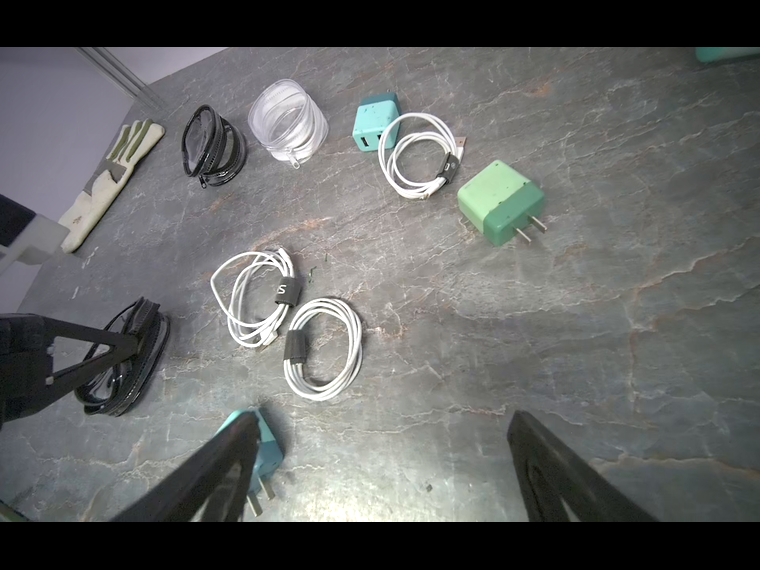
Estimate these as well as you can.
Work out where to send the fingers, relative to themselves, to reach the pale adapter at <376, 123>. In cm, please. Left 0.8cm, up 9.8cm, forward 23.3cm.
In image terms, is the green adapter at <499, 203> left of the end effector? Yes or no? No.
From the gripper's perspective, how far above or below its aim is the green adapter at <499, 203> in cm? Up 4.8cm.
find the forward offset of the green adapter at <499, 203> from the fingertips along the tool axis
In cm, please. 12.6cm.
